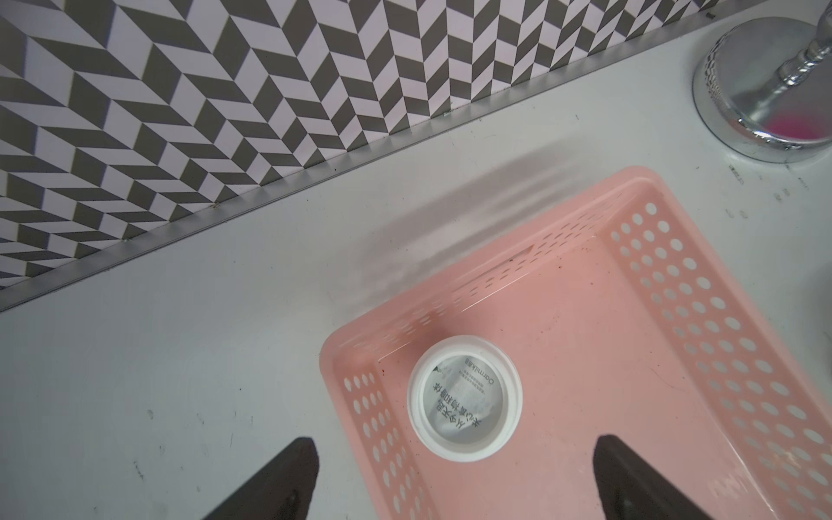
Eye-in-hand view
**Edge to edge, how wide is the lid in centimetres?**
7.0 centimeters.

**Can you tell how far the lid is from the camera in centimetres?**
18.2 centimeters.

